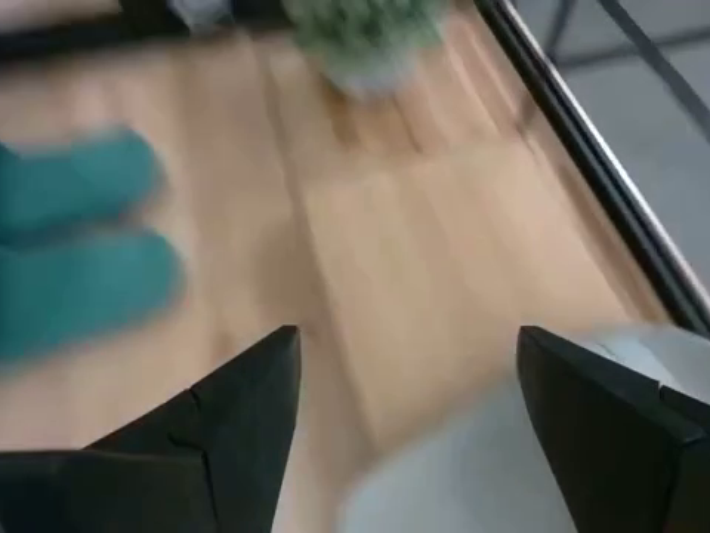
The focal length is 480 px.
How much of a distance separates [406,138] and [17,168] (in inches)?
13.60

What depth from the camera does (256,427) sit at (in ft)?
0.25

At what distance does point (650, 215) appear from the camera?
0.40 m

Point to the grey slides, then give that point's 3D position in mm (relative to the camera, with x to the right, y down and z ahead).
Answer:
(491, 471), at (76, 113, 262)

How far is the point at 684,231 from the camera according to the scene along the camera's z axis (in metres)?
1.38

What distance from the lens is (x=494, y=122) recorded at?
46.7 centimetres

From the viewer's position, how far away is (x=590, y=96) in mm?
1638

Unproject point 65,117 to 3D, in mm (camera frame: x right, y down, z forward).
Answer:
(-290, -150, 492)

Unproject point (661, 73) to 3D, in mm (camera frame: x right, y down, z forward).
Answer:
(1120, -704, 1684)

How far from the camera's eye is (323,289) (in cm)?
34.1

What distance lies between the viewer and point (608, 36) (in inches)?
70.16

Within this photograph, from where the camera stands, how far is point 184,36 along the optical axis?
538 millimetres

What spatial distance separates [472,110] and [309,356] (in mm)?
292

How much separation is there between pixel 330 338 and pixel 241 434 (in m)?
0.30

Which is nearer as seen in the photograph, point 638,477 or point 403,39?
point 638,477

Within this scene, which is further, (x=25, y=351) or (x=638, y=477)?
(x=25, y=351)

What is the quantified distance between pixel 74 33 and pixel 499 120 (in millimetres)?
462

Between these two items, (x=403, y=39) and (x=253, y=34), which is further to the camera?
(x=253, y=34)
